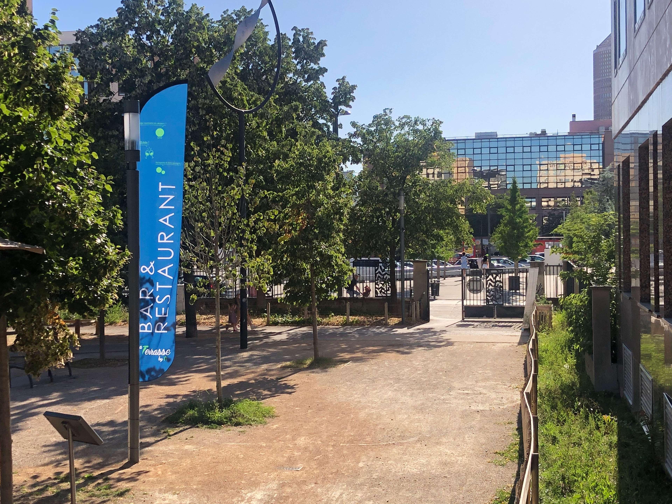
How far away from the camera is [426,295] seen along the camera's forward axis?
2261 centimetres

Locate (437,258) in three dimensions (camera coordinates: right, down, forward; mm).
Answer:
(6728, 435, 41500)

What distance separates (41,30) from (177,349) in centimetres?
1321

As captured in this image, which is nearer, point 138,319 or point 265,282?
point 138,319

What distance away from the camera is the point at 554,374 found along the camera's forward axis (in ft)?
40.9

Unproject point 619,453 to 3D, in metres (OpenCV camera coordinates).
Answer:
(3.58, 2.55, 7.90)

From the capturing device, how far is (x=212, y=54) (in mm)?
18859

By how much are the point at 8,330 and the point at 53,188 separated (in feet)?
59.1

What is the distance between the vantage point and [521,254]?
4584 centimetres

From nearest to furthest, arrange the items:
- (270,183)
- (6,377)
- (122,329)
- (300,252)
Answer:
(6,377)
(300,252)
(270,183)
(122,329)

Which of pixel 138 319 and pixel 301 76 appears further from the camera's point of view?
pixel 301 76

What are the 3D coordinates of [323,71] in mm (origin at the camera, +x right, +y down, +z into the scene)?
(-479, -6912, 23953)

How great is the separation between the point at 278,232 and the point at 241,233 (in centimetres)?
440

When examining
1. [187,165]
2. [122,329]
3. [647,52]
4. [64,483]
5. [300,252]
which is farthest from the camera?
[122,329]

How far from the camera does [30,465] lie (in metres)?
8.16

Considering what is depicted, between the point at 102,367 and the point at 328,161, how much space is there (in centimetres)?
757

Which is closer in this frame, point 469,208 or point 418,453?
point 418,453

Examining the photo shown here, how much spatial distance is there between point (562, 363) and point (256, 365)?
7074mm

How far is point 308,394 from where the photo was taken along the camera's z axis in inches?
474

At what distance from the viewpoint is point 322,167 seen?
15.2 meters

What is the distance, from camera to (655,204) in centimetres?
845

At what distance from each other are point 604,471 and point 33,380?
11624 mm

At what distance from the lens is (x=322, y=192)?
15.0 m
